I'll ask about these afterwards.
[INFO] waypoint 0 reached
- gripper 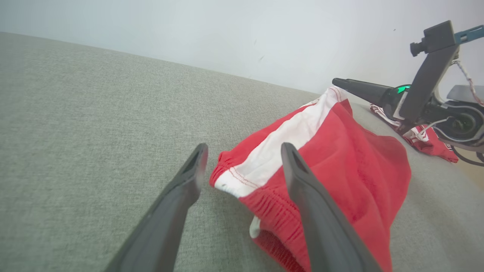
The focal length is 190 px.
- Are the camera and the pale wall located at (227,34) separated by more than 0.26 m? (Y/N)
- Y
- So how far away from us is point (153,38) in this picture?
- Maybe 0.404 m.
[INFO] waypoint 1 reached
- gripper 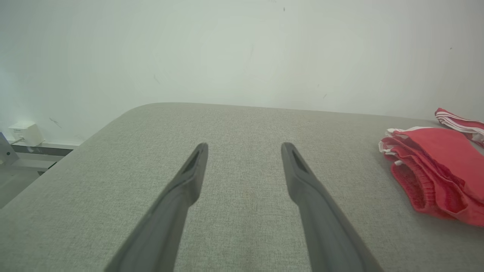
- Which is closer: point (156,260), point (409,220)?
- Going with point (156,260).
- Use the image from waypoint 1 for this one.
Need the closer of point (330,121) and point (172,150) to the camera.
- That would be point (172,150).
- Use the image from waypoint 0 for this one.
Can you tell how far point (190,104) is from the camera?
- Close to 0.220 m.
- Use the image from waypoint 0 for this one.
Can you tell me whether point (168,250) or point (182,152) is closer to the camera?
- Point (168,250), it seems.
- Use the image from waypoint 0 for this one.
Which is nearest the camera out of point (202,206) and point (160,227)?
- Point (160,227) is nearer.
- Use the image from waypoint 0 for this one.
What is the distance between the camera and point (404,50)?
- Roughly 0.599 m from the viewpoint.
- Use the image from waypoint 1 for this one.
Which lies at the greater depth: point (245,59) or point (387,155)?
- That's point (245,59).
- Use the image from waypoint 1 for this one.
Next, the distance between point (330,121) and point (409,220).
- Straight line: 0.251 m.
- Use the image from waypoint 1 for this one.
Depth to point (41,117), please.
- It's roughly 0.701 m from the lens.
